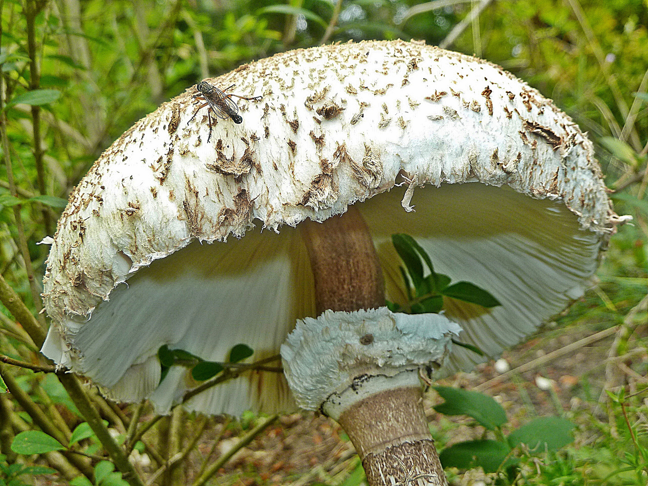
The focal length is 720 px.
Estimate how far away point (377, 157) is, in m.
0.15
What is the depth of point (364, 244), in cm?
19.7
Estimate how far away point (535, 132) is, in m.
0.16
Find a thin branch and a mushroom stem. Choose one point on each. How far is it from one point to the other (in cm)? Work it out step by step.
Thin branch: at (549, 357), depth ≈ 30.6 cm
Mushroom stem: at (343, 263), depth ≈ 19.5 cm
Difference across the image ≈ 10.0 cm
Depth difference = 30.6 - 19.5 = 11.1 cm
Straight-line distance = sqrt(difference across the image^2 + depth difference^2) = sqrt(10.0^2 + 11.1^2) = 14.9 cm
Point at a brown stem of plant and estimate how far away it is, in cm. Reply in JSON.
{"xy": [231, 375], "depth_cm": 20.3}
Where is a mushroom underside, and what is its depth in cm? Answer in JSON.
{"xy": [284, 291], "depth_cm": 23.1}
